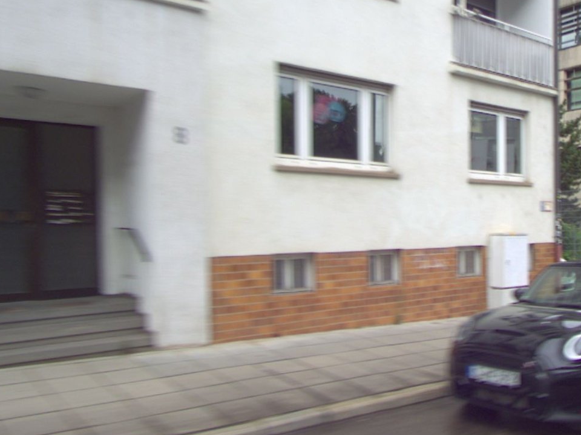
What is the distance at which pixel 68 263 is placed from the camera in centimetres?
824

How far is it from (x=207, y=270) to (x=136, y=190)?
4.38 feet

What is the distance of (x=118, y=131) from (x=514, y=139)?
8.21m

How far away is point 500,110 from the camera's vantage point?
11152mm

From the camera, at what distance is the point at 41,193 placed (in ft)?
26.5

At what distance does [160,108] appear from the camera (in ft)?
24.5

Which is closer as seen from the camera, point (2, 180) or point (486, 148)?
point (2, 180)

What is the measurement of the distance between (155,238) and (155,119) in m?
1.36

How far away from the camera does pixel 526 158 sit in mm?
11561

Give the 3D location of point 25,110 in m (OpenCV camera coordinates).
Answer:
(-3.14, -1.23, 7.82)

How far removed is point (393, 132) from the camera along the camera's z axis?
9.64 meters

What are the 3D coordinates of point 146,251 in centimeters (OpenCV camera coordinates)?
(-169, 39, 746)

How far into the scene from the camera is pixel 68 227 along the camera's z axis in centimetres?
823

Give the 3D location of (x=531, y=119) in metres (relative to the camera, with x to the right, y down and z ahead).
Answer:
(4.79, -1.88, 11.49)

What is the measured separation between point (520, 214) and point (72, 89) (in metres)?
8.06

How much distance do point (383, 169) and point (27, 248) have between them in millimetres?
5071

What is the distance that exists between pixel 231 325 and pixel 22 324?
233cm

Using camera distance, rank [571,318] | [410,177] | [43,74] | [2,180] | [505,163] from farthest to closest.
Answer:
[505,163] → [410,177] → [2,180] → [43,74] → [571,318]

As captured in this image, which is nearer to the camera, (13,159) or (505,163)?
(13,159)

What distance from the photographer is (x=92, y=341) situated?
7124mm

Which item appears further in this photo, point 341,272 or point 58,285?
point 341,272

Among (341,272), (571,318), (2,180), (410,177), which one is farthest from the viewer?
(410,177)

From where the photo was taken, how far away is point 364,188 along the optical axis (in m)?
9.20
